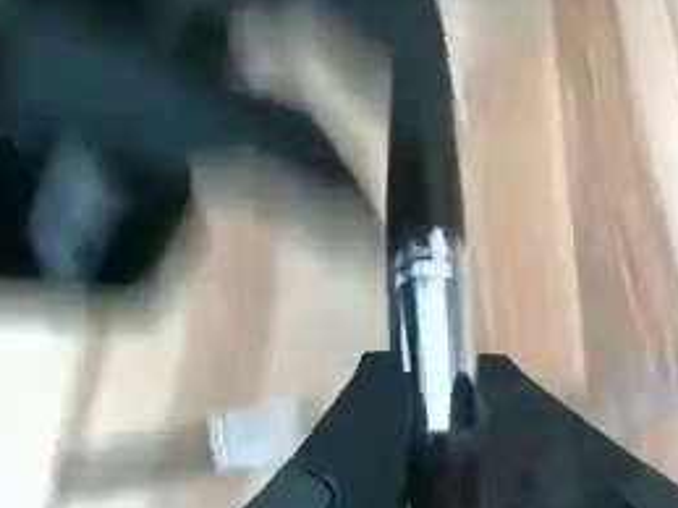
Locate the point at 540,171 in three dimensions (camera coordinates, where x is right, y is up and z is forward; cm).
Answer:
(7.8, 3.2, 32.6)

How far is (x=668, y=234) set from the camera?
28.8cm

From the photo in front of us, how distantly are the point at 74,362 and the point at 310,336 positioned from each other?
125mm

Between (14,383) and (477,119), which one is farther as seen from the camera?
(14,383)

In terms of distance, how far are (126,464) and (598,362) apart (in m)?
0.190

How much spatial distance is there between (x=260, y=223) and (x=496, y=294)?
0.404ft

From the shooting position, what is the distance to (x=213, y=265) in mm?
383

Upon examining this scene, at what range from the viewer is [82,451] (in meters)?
0.360

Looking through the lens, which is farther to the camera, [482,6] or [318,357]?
[482,6]

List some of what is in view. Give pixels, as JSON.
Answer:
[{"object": "makeup brush", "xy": [420, 197]}]

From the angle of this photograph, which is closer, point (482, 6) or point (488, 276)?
point (488, 276)

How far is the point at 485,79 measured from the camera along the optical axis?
36.7 cm

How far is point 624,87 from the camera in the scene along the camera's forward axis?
0.328 m

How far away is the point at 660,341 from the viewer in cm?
26.9

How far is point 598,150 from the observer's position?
31.9 cm

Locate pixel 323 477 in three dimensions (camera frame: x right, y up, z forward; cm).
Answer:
(-0.1, -1.9, 7.2)

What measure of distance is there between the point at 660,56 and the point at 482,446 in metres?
0.284

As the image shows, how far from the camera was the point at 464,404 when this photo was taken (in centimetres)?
9.5
